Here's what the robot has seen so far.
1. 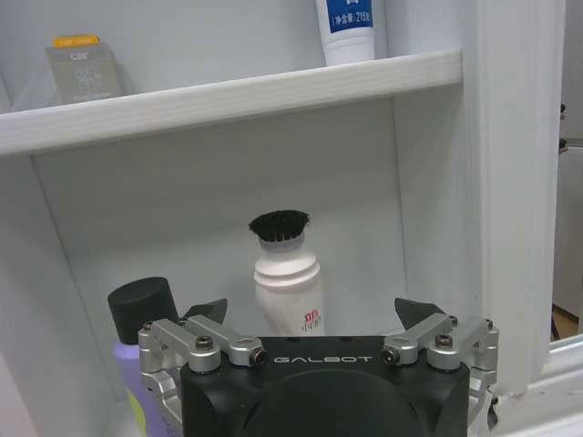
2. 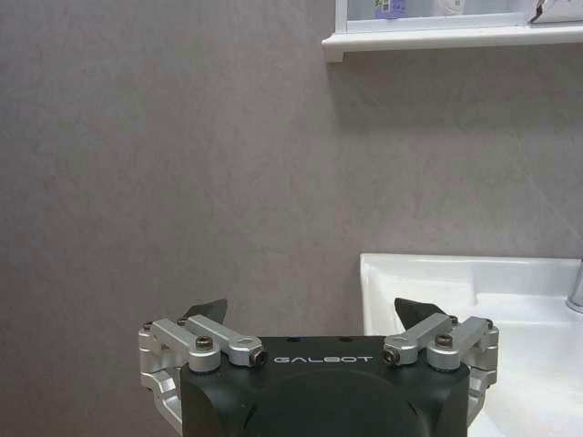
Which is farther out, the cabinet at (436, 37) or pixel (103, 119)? pixel (103, 119)
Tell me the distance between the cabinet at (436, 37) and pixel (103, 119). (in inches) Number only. 25.0
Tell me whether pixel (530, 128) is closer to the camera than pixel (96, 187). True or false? true
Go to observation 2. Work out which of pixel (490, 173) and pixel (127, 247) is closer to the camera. pixel (490, 173)
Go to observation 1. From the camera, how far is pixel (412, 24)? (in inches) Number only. 9.1
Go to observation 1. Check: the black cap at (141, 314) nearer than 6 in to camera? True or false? false
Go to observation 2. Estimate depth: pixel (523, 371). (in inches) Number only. 23.4
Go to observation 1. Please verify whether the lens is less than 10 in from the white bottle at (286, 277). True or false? true
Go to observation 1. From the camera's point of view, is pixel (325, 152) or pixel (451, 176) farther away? pixel (325, 152)
